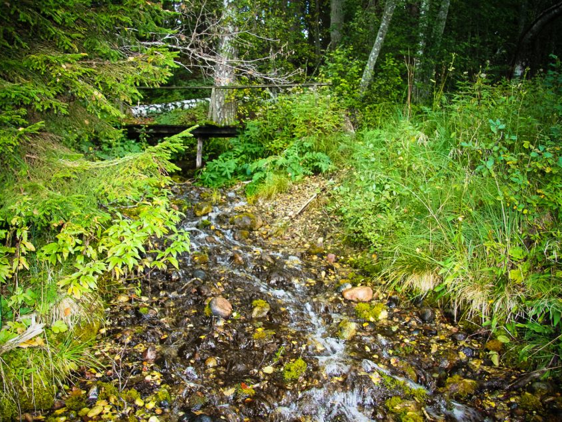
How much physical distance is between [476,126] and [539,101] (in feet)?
3.53

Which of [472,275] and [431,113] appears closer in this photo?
[472,275]

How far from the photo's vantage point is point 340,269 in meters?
5.61

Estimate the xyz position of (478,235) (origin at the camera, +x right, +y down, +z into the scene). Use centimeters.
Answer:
(244, 30, 449)

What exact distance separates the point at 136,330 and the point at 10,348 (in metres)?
1.21

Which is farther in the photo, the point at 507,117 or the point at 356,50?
the point at 356,50

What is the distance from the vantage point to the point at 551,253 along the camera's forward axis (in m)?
4.00

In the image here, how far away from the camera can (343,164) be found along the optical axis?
24.1 ft

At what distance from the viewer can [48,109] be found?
160 inches

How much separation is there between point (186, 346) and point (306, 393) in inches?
54.8

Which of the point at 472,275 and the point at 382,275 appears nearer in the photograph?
the point at 472,275

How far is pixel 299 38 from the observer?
15313 millimetres

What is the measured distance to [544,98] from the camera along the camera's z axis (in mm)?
5414

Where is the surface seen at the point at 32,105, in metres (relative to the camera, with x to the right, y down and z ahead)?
(-2.73, -1.16, 3.79)

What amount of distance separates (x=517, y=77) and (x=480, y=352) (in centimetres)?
740

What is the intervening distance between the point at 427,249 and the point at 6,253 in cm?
487

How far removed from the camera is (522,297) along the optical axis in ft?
13.0

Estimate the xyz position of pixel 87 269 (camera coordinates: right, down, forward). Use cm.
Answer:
(-184, 56, 329)

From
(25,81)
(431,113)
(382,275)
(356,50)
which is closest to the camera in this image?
(25,81)

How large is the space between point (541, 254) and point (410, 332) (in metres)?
1.67

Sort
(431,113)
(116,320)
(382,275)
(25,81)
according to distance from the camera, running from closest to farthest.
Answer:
(25,81), (116,320), (382,275), (431,113)

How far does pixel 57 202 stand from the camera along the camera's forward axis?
117 inches

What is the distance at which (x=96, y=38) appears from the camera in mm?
4012
